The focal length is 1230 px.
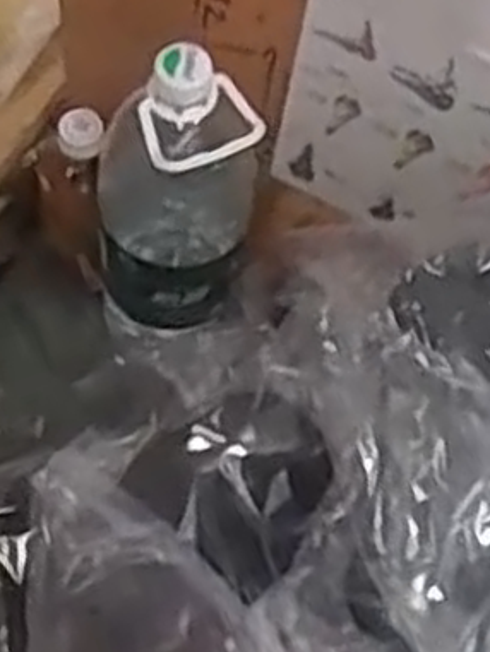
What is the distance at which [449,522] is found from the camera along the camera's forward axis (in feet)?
1.87

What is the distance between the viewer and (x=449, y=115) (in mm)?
687

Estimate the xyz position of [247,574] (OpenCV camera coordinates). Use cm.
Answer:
(0.1, 12.2, 63.0)

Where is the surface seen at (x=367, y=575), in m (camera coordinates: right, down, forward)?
(0.055, 0.113, 0.580)

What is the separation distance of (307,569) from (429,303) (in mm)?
147

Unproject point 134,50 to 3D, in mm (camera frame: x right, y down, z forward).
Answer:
(-72, -181, 792)

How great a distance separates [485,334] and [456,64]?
0.504 feet

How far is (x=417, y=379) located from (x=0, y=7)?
0.52 meters

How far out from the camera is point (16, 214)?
0.91 metres

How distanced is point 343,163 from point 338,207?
0.05 m

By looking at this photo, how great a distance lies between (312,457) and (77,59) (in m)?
0.35

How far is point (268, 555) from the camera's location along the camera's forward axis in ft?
2.06

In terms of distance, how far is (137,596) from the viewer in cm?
58.5

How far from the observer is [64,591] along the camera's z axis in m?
0.59

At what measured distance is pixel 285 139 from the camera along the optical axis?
784 millimetres

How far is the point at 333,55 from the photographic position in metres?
0.69

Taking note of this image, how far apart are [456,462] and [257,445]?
94mm

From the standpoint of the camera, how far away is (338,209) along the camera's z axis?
2.683 ft
